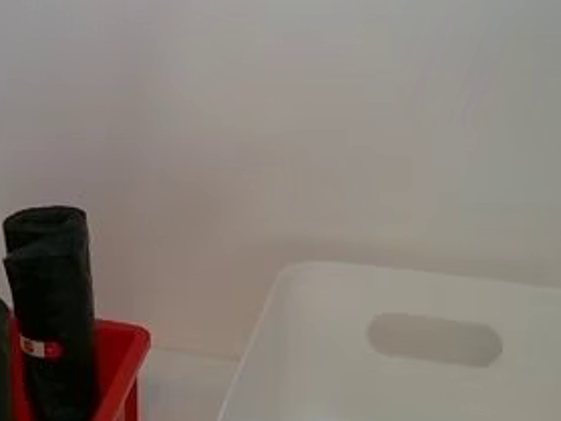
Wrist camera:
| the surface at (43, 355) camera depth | 0.439 meters. |
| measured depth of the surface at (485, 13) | 0.511 meters. |
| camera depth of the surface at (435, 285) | 0.521 meters. |
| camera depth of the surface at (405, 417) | 0.537 meters. |
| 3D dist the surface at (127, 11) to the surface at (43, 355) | 0.241 meters. |
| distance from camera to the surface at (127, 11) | 0.533 meters. |
